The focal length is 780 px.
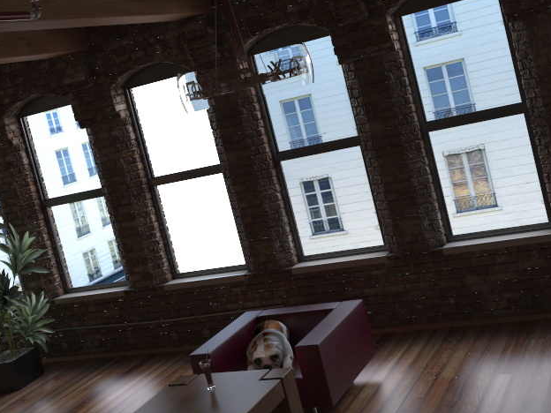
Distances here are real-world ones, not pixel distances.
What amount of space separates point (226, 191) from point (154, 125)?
1012 mm

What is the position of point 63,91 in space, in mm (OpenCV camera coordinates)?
(-2131, -1165, 7974)

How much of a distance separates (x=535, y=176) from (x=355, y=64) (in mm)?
1750

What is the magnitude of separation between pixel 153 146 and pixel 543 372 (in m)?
4.34

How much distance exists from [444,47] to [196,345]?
386 centimetres

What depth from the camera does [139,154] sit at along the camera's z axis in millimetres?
7969

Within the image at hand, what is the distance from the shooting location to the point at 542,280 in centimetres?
625

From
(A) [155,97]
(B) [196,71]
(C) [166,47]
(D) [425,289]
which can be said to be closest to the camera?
(B) [196,71]

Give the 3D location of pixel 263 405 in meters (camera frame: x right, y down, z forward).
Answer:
(-0.06, 1.19, 4.87)

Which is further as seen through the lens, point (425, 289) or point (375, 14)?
point (425, 289)

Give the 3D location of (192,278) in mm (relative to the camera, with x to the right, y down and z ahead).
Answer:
(-812, 704, 7975)

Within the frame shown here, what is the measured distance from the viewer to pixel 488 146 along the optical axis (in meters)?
6.35

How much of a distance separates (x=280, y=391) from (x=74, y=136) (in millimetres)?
4365

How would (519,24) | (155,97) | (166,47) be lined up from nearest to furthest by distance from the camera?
(519,24)
(166,47)
(155,97)

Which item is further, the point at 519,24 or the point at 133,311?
the point at 133,311

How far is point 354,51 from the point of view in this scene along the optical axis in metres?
6.49

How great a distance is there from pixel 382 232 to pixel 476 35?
6.31 feet

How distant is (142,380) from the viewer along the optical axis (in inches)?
297

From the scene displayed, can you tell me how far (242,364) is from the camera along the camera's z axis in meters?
6.16

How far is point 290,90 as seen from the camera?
7.08 meters

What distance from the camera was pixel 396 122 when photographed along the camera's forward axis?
6481mm

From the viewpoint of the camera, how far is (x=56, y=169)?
8583mm

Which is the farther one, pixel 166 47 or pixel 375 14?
pixel 166 47
